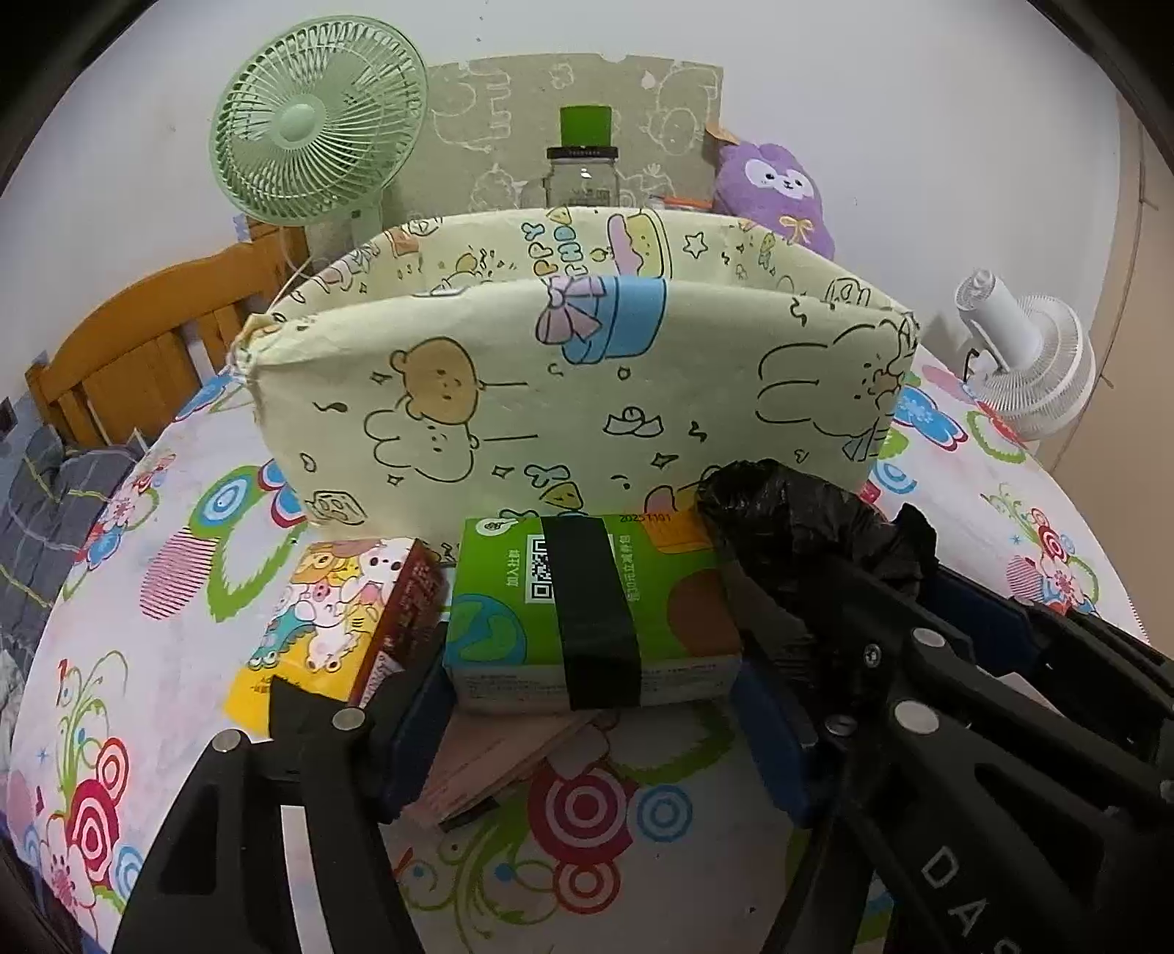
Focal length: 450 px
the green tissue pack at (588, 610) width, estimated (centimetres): 7
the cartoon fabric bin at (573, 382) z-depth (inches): 4
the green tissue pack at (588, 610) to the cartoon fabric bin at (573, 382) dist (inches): 2
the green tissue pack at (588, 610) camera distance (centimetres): 11
